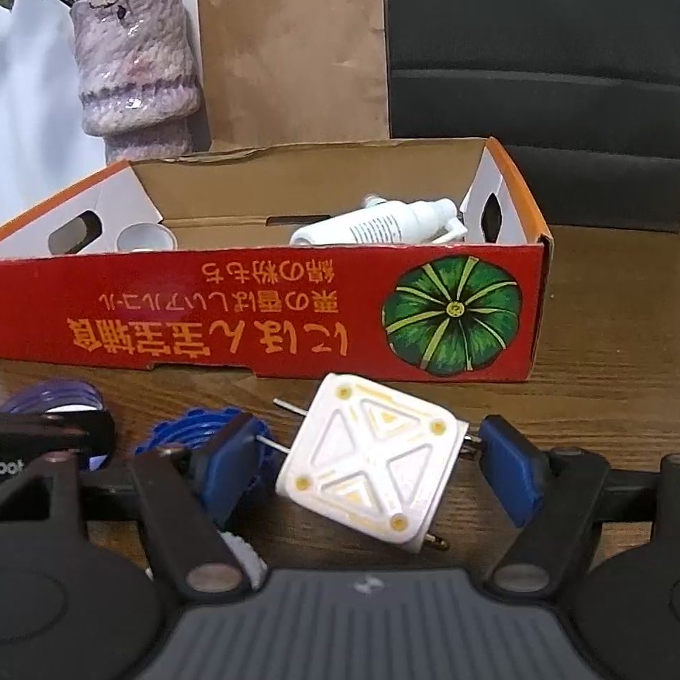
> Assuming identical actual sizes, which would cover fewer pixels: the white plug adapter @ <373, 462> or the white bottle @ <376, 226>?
The white bottle.
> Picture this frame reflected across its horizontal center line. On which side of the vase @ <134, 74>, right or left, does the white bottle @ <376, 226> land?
Right.
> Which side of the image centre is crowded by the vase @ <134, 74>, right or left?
Left.
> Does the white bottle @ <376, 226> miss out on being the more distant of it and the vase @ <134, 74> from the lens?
Yes.
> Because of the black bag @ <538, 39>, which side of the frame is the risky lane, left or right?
Right.
